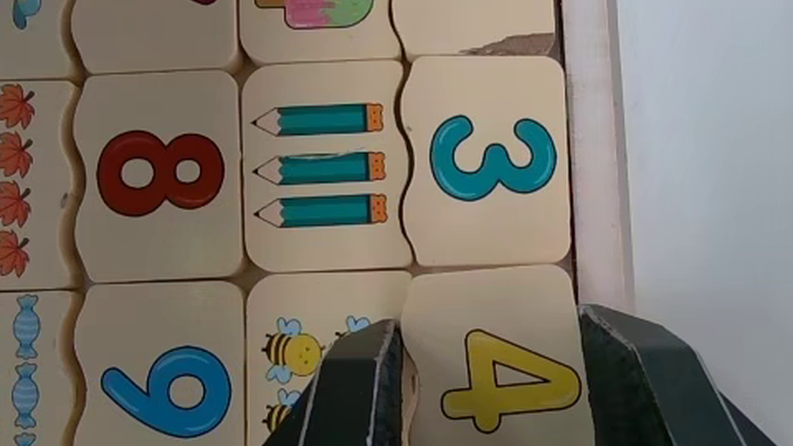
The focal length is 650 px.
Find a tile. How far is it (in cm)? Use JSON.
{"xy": [483, 118], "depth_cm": 11.0}
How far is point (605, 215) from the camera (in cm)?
11.2
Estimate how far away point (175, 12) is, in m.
0.110
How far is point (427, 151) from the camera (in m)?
0.109
